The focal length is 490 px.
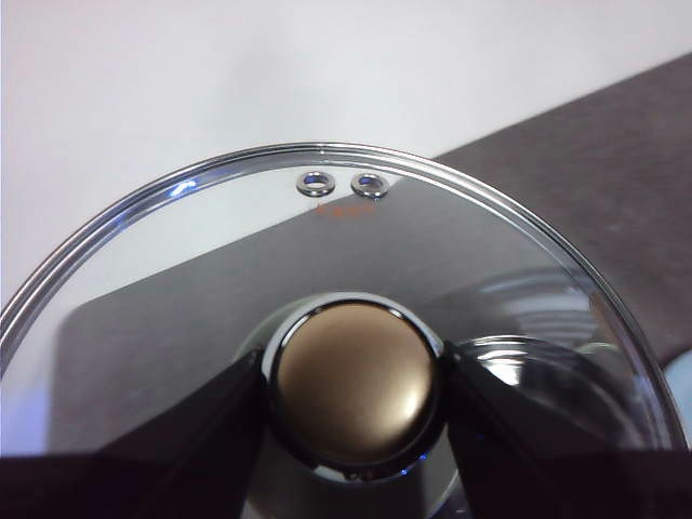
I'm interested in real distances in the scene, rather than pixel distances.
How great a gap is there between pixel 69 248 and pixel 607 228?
685mm

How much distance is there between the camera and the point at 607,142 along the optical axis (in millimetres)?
800

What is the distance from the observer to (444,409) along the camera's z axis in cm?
11.4

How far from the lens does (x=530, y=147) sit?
2.735 ft

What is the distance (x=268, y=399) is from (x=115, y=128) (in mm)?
651

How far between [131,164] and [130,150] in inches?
0.80

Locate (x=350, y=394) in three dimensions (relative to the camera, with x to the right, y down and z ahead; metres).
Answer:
(-0.001, 0.030, 0.108)

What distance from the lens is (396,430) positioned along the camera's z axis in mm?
106

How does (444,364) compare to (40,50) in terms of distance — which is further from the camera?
(40,50)

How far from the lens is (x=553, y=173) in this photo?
78.2 cm

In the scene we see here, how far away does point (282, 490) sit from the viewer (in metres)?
0.114

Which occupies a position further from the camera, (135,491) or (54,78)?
(54,78)

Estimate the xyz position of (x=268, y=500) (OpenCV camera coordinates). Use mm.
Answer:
(-20, 55, 114)

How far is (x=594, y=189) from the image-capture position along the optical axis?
739mm

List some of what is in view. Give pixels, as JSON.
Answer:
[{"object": "clear glass lid", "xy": [324, 248]}]

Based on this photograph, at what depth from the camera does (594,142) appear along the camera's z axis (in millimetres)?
806

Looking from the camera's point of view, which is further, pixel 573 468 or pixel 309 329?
pixel 309 329

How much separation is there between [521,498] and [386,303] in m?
0.051
